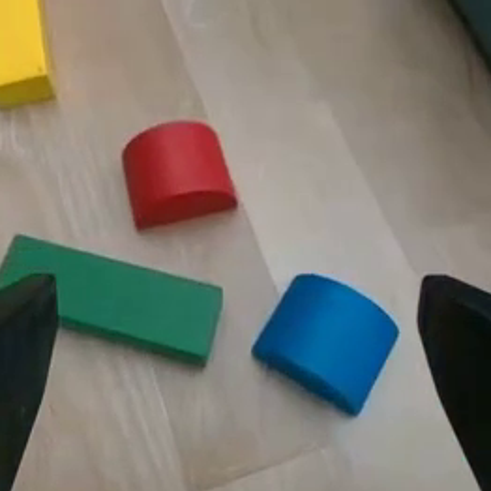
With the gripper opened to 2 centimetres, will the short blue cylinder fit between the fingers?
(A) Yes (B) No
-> B
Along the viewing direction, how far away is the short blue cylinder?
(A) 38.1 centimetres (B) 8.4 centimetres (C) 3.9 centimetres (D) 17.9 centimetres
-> D
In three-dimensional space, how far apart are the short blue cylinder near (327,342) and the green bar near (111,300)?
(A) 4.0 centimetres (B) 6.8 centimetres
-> B
